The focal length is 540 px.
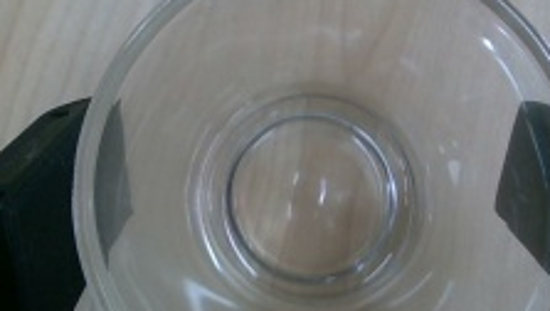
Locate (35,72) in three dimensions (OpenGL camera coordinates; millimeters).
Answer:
(-78, 27, -171)

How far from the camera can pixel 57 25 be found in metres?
0.173

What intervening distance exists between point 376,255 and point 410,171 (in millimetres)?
24

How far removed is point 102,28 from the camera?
0.172 metres

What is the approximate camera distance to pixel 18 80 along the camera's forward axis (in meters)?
0.171

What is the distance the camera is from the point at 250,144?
0.157 metres

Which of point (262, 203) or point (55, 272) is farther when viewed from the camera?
point (262, 203)

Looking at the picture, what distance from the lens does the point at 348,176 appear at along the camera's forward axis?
15.4cm

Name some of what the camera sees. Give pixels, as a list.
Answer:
- clear glass bowl (336, 174)

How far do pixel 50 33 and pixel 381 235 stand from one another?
12.2 centimetres

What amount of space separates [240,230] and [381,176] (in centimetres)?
4.2

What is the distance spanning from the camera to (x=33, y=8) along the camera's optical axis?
0.571 feet

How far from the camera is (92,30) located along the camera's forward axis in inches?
6.76

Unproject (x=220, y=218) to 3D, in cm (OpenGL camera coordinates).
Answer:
(-1.5, -1.7, -15.0)

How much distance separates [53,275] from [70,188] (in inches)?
0.52

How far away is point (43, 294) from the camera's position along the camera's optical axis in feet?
0.246
